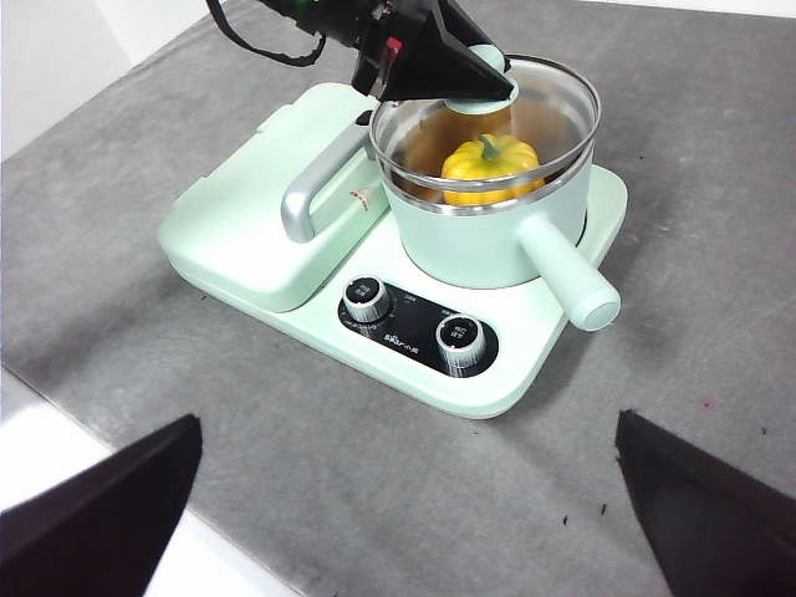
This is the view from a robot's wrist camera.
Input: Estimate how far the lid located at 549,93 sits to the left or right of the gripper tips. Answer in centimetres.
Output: The side offset from the fingertips to the lid located at 549,93 works out to 10.4 cm to the right.
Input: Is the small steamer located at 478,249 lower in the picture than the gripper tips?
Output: No.
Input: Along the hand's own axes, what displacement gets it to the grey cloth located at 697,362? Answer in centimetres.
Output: Measured from the fingertips in the tool frame, the grey cloth located at 697,362 lies 21.5 cm to the right, 12.5 cm down and 26.9 cm forward.
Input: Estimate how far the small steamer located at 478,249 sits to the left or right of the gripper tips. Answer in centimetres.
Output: The side offset from the fingertips to the small steamer located at 478,249 works out to 4.9 cm to the right.
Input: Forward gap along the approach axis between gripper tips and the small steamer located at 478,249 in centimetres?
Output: Looking down the gripper's axis, the fingertips are behind the small steamer located at 478,249 by 27.3 cm.
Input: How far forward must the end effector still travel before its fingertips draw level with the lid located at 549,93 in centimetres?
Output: Only counting the approach direction, the lid located at 549,93 is forward of the fingertip plane by 33.8 cm.
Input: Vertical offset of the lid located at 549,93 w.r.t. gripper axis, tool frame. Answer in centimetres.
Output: The TCP, moving up or down in the tool frame to center on the lid located at 549,93, needs to go 6.1 cm up.
